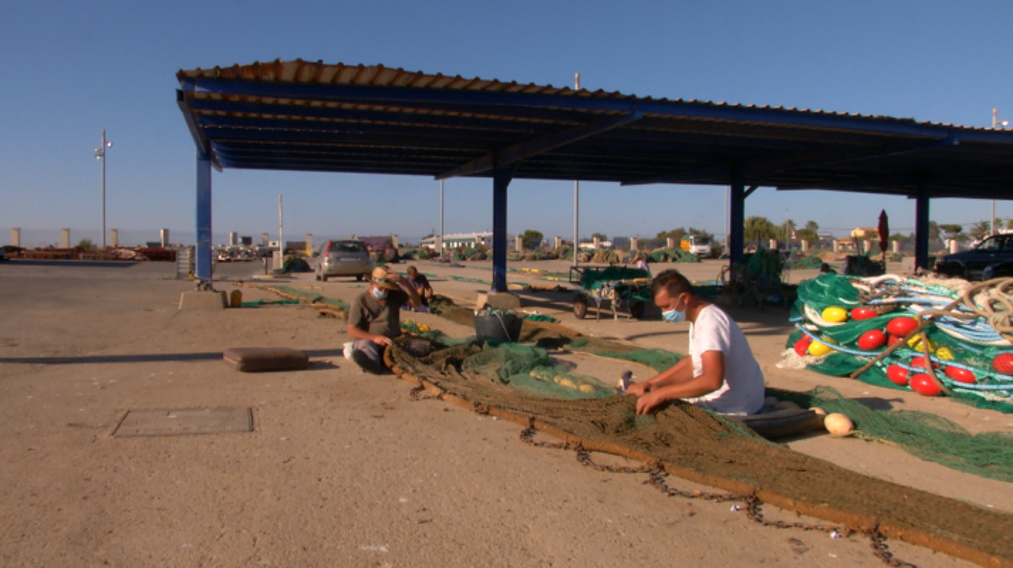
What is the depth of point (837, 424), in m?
5.70
